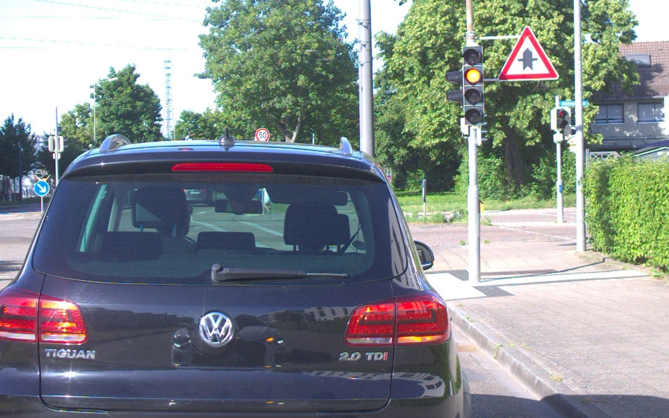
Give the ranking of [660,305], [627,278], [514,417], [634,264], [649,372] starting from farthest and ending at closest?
[634,264] → [627,278] → [660,305] → [649,372] → [514,417]

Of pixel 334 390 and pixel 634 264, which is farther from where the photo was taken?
pixel 634 264

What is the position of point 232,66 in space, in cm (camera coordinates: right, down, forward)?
(-479, -670, 6644)

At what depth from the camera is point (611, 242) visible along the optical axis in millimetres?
22798

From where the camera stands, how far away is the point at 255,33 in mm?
68254

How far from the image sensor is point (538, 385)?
1037cm

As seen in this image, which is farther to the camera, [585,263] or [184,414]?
[585,263]

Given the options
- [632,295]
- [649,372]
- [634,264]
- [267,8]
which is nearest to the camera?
[649,372]

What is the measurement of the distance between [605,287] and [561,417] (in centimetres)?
898

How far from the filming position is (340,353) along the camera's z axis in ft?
15.5

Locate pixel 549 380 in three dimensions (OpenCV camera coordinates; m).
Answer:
(1.53, 1.21, 10.13)

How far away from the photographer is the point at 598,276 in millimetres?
19656

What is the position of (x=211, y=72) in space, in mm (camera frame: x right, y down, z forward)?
(-6081, -6696, 69646)

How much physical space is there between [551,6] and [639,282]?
105 ft

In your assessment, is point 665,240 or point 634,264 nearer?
point 665,240

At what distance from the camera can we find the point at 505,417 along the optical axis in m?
9.26

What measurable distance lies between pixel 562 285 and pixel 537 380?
27.4ft

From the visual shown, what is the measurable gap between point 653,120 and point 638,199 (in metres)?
52.2

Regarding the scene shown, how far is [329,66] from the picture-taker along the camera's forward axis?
67.0 metres

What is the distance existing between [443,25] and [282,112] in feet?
69.2

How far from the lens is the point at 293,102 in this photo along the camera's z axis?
67.0 meters

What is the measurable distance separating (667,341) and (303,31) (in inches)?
2204

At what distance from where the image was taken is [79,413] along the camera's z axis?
4.58 meters
